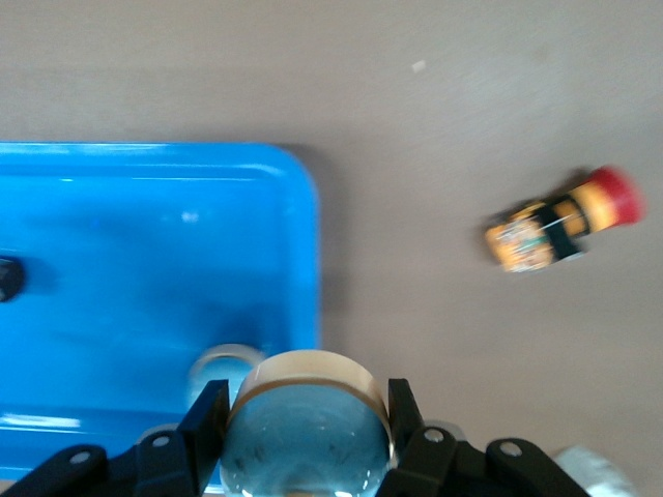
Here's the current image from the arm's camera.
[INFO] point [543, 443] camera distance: 311 millimetres
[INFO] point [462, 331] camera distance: 288 millimetres
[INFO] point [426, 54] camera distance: 236 millimetres
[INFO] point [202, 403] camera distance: 135 millimetres
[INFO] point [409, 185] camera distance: 260 millimetres
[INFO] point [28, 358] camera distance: 319 millimetres
